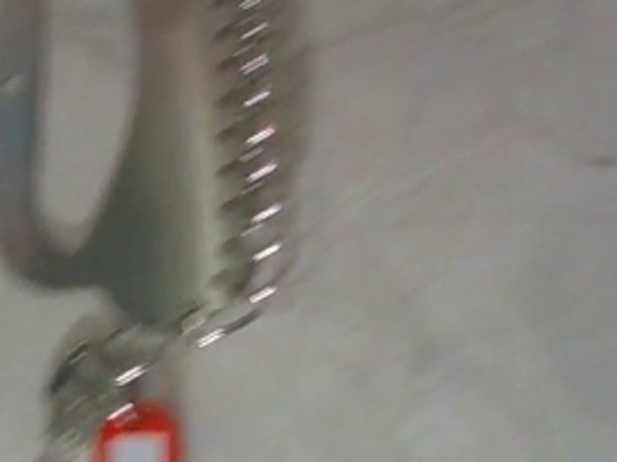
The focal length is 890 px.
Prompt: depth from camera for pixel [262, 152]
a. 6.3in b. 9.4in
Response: b

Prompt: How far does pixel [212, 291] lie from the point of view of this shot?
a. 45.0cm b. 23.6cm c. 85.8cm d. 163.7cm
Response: b

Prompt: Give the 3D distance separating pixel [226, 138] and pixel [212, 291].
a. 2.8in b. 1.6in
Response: b

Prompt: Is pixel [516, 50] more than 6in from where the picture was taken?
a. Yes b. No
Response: a

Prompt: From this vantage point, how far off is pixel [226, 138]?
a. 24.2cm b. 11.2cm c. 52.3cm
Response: a

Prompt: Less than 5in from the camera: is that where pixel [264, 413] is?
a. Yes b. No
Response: b

